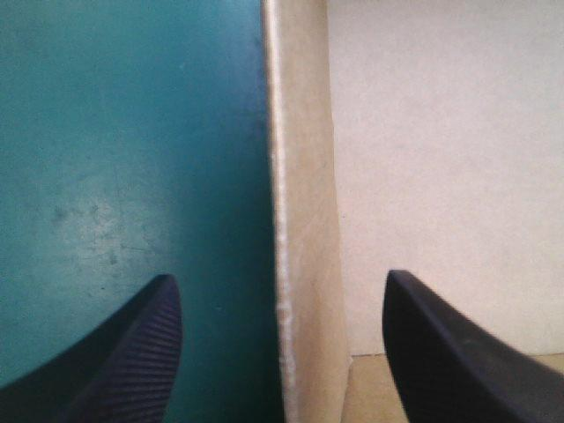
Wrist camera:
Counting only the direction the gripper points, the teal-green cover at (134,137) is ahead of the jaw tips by 4 inches.
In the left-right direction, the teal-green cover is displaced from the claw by 3 inches to the left.
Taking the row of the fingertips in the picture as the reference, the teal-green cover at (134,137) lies above it.
